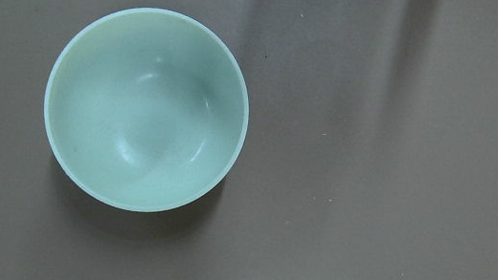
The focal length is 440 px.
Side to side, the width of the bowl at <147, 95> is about 5.3 inches.
